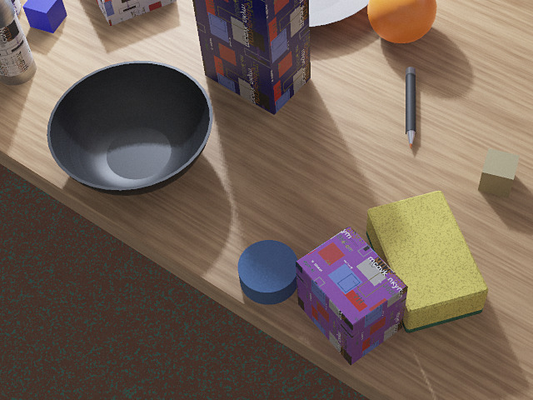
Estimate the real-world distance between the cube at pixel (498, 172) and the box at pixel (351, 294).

About 21.5 cm.

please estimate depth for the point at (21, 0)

About 106.0 cm.

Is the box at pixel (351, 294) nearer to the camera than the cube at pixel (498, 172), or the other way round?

The box.

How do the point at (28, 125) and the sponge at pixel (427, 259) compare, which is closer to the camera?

The sponge at pixel (427, 259).

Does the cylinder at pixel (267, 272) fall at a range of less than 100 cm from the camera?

Yep.

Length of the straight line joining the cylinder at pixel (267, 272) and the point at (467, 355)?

About 18.8 cm.

